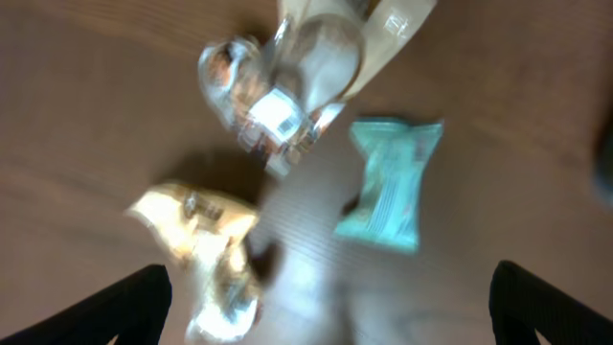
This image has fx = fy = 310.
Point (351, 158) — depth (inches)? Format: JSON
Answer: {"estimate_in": 13.1}
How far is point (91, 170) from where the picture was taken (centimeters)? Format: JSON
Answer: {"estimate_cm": 37.7}
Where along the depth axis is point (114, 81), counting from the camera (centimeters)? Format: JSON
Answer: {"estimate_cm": 35.9}
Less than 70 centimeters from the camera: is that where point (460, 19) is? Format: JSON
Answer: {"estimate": true}
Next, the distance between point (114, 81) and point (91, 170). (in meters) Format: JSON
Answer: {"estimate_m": 0.111}
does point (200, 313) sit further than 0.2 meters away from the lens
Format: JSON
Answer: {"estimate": true}
